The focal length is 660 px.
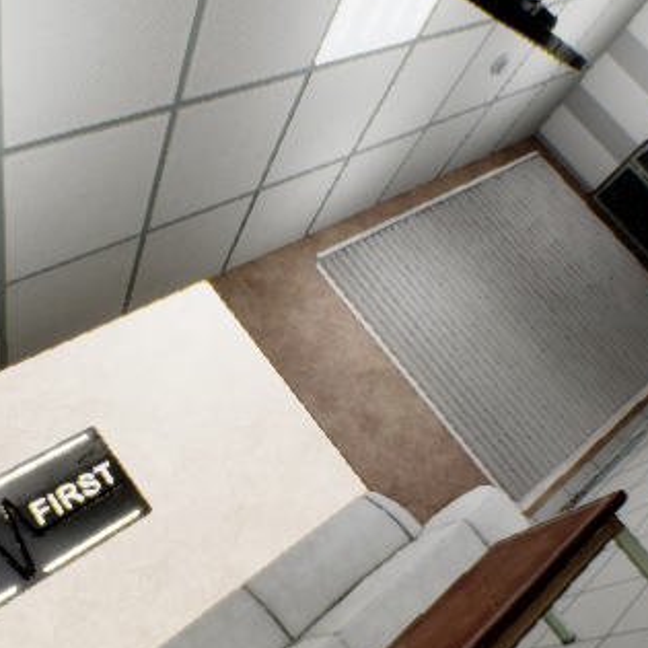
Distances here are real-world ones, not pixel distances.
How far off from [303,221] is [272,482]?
239 cm

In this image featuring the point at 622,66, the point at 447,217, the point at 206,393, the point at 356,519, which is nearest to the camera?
the point at 356,519

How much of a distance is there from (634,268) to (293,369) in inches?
178

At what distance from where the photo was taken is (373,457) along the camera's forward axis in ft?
17.3

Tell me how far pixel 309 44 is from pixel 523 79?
3584 mm

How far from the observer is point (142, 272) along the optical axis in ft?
15.5

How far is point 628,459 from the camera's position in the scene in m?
5.75

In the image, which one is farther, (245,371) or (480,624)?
(245,371)

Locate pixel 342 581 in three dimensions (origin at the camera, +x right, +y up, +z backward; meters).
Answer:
(0.12, -1.75, -4.29)

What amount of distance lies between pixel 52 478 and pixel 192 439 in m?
1.05

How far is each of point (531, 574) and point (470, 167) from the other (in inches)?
247

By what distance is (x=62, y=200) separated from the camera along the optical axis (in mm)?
3517

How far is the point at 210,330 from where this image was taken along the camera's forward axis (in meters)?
5.36

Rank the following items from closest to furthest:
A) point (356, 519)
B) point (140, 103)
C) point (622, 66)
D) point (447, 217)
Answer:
point (140, 103) < point (356, 519) < point (447, 217) < point (622, 66)

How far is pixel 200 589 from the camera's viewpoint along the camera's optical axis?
416 centimetres

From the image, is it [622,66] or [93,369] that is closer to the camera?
[93,369]

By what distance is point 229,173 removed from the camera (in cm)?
451

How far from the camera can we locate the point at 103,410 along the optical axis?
4595 mm

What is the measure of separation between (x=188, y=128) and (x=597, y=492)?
412 cm

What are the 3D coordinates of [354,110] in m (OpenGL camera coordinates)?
(0.18, 1.47, -5.04)

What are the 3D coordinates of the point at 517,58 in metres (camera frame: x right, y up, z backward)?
(1.63, 2.24, -6.41)

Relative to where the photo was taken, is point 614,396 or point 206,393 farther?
point 614,396

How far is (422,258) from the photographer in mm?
6653
